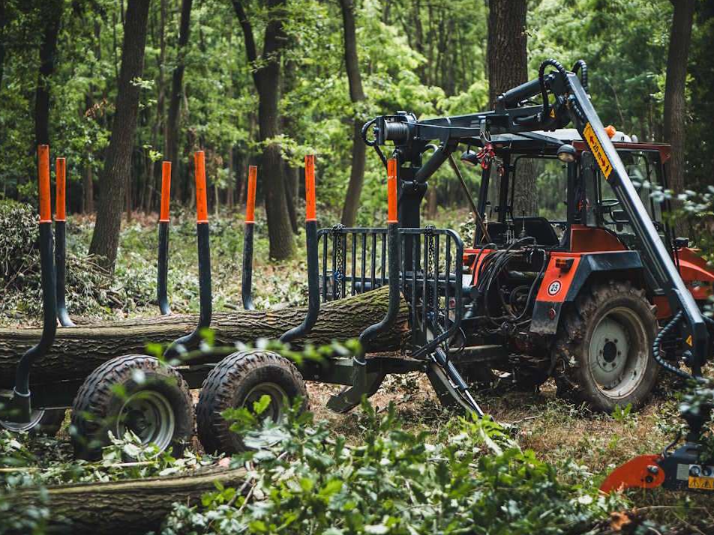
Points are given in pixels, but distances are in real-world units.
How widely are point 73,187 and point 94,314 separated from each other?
127 ft

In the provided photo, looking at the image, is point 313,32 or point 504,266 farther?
point 313,32

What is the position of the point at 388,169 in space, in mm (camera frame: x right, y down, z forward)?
(242, -749, 6967)

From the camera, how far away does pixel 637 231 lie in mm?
6037

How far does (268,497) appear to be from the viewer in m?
4.61

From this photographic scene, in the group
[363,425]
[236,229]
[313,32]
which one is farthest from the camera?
[236,229]

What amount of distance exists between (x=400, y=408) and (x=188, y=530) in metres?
4.08

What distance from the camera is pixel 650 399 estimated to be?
840 cm

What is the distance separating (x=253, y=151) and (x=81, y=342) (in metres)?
32.4

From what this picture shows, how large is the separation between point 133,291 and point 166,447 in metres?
8.85

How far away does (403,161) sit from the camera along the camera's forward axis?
794cm

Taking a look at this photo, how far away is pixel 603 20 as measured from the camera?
25054mm

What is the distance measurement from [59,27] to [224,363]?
1708cm

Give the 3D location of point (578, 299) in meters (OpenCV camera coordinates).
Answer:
(1.89, 0.27, 7.86)

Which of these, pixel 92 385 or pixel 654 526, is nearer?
pixel 654 526

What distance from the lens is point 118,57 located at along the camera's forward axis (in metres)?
35.9

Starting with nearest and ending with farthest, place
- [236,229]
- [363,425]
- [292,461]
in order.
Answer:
[292,461], [363,425], [236,229]

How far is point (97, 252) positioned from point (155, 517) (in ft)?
40.3

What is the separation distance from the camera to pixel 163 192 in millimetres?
6853

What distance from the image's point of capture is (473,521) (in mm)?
4215

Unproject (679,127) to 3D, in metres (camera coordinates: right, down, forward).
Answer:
(5.66, -2.47, 16.28)

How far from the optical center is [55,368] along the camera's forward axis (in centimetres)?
643

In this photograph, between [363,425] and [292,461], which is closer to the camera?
[292,461]
